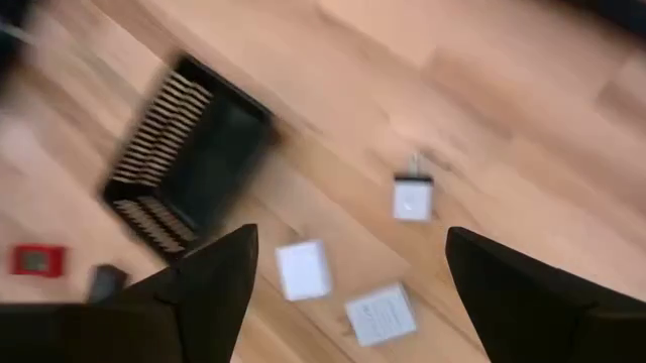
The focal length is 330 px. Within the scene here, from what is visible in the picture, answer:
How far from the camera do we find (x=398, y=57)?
0.873 feet

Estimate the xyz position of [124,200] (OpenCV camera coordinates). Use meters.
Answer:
(-0.183, 0.016, 0.300)

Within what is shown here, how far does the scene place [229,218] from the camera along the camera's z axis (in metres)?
0.308

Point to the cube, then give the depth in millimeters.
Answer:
(413, 197), 241 millimeters

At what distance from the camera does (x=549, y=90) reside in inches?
9.27

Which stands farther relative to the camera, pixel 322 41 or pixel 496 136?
pixel 322 41

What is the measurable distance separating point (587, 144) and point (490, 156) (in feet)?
0.208

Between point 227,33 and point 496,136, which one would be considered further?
point 227,33

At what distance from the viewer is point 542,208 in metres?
0.236

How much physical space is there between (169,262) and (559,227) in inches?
11.61

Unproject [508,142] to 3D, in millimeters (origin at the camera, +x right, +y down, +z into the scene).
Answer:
(137, -30, 243)

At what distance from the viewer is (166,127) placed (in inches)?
11.97

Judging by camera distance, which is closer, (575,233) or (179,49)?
(575,233)

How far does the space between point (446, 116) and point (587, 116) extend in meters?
0.094

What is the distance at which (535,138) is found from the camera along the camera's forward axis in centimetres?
23.8

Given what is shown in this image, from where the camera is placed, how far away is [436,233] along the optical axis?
256 mm

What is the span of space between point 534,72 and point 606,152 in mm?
74

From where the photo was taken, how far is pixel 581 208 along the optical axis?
0.751 ft
